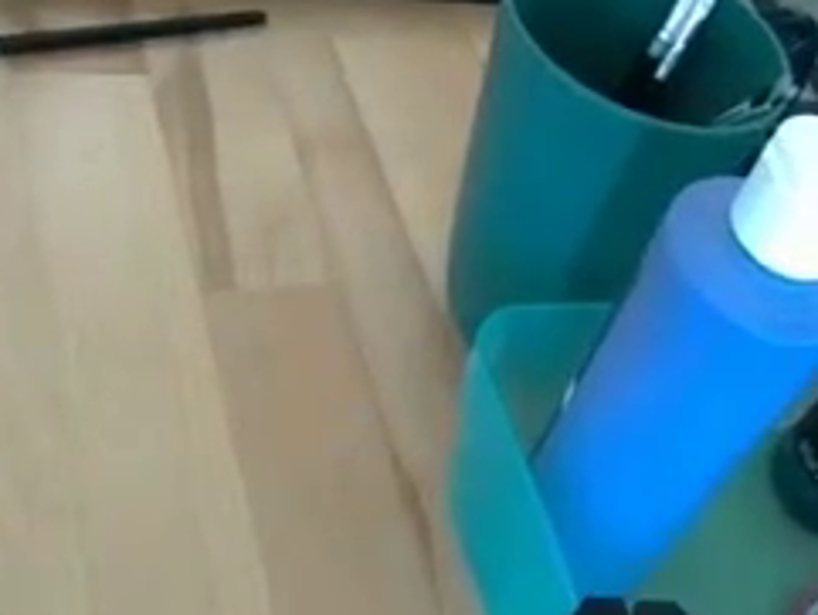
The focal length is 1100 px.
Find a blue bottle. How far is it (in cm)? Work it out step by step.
Pixel: (738, 317)
Edge pixels: (633, 285), (782, 414)
Size in the image = √((782 - 633)² + (414 - 285)²) = 197 px
True size ≈ 4.4 cm
Distance = focal length · true size / size in the image = 1100 · 4.4 / 197 = 24.6 cm
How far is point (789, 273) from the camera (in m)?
0.230
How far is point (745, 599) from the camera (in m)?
0.361
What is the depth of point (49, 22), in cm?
41.0
